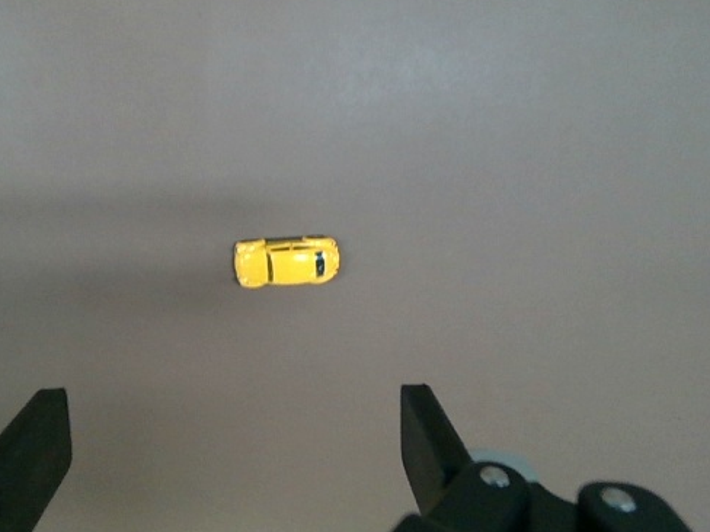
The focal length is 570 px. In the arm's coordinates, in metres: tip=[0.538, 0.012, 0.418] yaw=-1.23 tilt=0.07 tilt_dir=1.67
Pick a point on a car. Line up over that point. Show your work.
Car: pixel (285, 263)
Spot straight below the gripper: (286, 206)
Gap right in the image ≈ 0.001 m
Gap up in the image ≈ -0.051 m
Image right, in the arm's axes = (cos(yaw), sin(yaw)) = (cos(-1.23), sin(-1.23)) = (0.334, -0.942)
Image up, in the arm's axes = (-sin(yaw), cos(yaw)) = (0.942, 0.334)
Move = gap right × image right + gap up × image up = 0.001 × (0.334, -0.942) + (-0.051) × (0.942, 0.334) = (-0.048, -0.018) m
Target = tip + move = (0.538, 0.012) + (-0.048, -0.018) = (0.490, -0.006) m
Distance to move = √((-0.048)² + (-0.018)²) = 0.051 m
Lined up already (within 0.02 m)? 0.051 ≥ 0.02, so no
